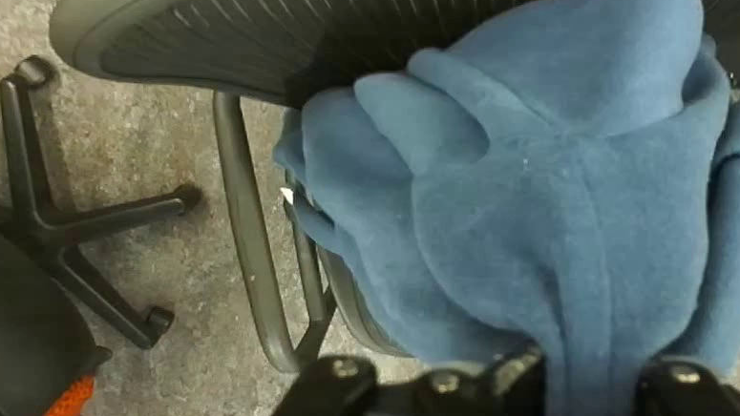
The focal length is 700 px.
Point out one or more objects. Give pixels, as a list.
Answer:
- jersey (581, 196)

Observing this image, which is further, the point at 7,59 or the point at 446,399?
the point at 7,59

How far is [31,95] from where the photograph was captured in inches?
54.92

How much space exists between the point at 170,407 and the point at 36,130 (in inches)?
27.13

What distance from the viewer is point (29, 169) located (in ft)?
4.45

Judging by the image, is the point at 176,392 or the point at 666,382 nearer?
the point at 666,382

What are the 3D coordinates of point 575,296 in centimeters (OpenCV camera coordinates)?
(3.8, 1.6, 12.5)

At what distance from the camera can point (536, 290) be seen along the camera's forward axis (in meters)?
0.13

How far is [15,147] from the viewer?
134.5cm

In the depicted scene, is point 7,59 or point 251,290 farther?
point 7,59

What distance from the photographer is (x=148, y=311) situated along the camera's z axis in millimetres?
1536

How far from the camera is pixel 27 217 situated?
137.5cm

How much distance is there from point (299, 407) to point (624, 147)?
7.8 centimetres

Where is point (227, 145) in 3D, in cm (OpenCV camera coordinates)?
(-12.7, -5.6, 66.0)

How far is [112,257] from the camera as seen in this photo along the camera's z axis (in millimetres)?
1516

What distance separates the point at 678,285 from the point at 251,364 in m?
1.53

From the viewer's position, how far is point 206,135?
138.7cm

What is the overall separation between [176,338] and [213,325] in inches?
3.70
